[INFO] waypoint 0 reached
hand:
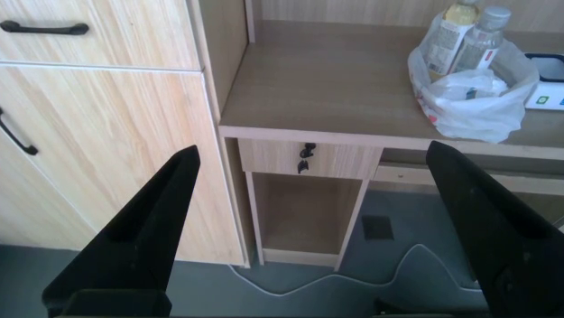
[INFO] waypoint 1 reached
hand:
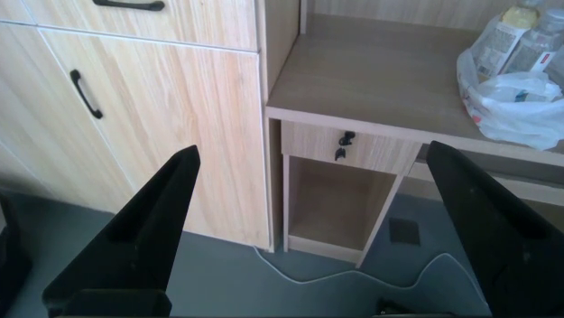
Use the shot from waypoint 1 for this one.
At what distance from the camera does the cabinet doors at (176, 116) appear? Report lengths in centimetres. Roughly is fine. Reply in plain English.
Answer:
I'd say 66 cm.
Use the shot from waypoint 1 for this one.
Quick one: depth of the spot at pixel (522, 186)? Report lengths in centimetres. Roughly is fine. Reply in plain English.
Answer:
Around 61 cm.
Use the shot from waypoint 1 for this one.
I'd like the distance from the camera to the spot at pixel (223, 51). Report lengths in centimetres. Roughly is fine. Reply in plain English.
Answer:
That's 53 cm.
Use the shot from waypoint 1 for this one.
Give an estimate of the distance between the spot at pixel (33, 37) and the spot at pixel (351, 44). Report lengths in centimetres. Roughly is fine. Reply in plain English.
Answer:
Roughly 69 cm.
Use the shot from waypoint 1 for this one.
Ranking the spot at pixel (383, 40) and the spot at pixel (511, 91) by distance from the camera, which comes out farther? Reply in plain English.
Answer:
The spot at pixel (383, 40), I'd say.
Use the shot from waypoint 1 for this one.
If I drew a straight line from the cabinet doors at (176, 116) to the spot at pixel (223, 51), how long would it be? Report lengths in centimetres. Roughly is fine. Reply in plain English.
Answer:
Just about 21 cm.
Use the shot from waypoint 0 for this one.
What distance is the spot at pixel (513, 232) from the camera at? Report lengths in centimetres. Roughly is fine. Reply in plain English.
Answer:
8 cm, roughly.
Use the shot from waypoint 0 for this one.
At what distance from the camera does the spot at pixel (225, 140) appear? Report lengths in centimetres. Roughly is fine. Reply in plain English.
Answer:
Depth: 60 cm.
